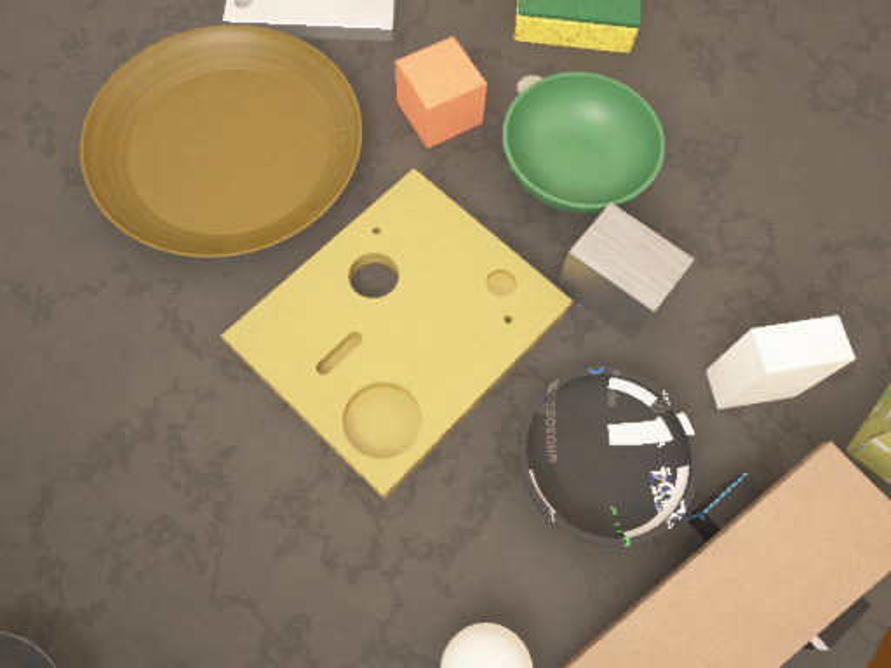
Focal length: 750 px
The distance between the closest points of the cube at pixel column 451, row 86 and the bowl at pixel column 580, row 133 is 2.0 centimetres.
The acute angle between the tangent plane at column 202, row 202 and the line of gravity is 90 degrees.
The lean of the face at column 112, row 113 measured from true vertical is 55 degrees.
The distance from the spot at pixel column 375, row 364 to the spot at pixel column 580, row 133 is 24.4 centimetres.
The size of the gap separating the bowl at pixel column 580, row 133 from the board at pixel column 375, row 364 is 3.9 centimetres.
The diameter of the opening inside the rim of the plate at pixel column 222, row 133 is 19.8 centimetres.
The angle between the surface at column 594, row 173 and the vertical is 90 degrees.
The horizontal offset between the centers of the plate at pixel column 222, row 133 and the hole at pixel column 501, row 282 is 23.1 centimetres.
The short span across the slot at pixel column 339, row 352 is 1.0 centimetres.
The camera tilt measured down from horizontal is 69 degrees.
